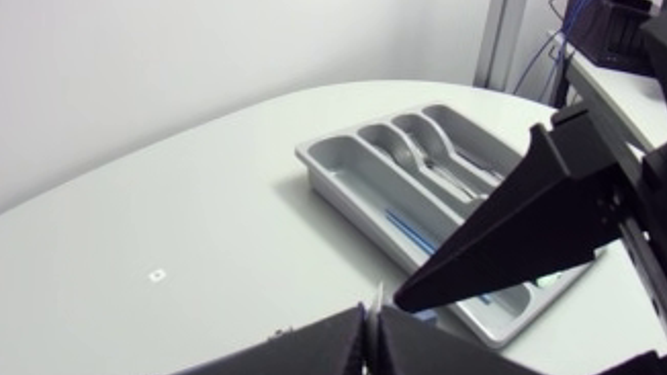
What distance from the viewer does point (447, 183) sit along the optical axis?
2.031 ft

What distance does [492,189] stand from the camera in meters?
0.62

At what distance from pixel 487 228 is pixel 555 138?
1.53 inches

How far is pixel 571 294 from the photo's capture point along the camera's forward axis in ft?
1.61

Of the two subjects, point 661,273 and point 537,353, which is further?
point 537,353

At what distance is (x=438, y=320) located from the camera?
18.26 inches

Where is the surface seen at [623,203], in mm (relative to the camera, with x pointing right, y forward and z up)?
(89, 124, -5)

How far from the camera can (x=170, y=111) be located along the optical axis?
734 millimetres

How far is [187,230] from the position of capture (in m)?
0.56

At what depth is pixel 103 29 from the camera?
58.1cm

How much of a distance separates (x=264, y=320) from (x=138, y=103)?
42.4 cm

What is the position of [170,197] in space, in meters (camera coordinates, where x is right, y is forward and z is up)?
(-0.222, 0.607, -0.013)

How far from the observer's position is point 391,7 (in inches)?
37.77

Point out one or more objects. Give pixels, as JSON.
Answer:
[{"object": "organizer", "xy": [346, 173]}]

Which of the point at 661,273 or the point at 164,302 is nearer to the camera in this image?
the point at 661,273

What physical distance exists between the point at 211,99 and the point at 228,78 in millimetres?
45

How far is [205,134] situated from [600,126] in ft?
2.21

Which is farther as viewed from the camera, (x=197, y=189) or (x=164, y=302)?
(x=197, y=189)
